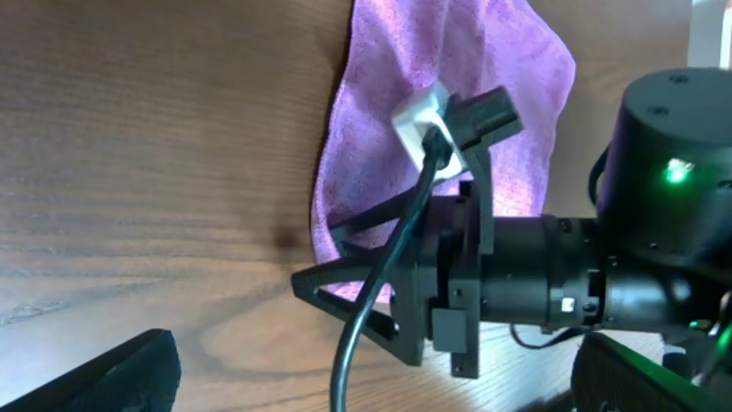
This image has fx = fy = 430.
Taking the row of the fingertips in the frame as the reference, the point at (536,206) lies above it.
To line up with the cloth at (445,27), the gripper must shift right.
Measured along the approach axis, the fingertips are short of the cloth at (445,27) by 305 mm.
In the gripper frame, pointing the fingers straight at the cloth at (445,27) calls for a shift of 60 mm to the right and 44 mm up.
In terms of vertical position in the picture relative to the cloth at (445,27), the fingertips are further down.
